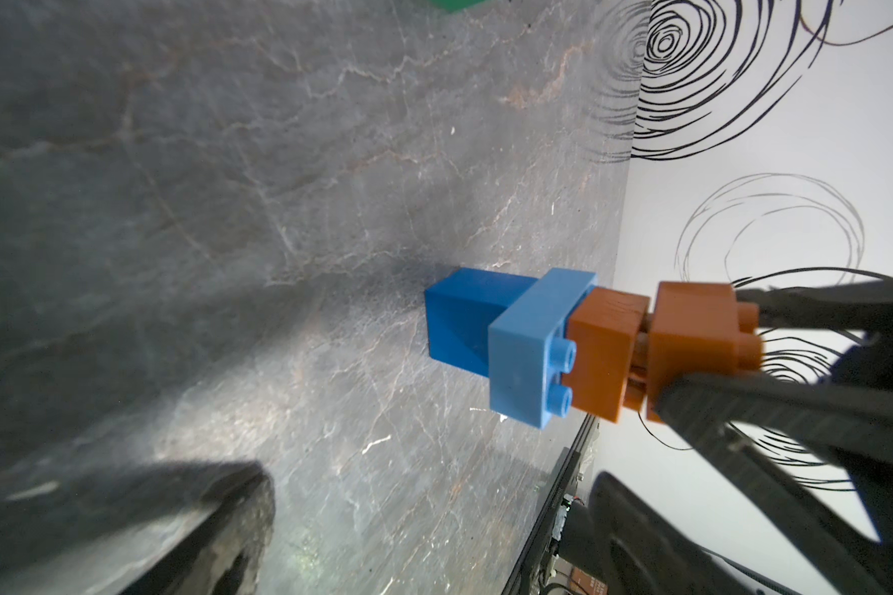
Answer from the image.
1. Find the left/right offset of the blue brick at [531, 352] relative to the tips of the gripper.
right: 30 mm
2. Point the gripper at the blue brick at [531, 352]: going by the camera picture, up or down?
up
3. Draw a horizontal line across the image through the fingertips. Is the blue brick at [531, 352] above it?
yes
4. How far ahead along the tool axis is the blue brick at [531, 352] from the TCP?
approximately 20 mm
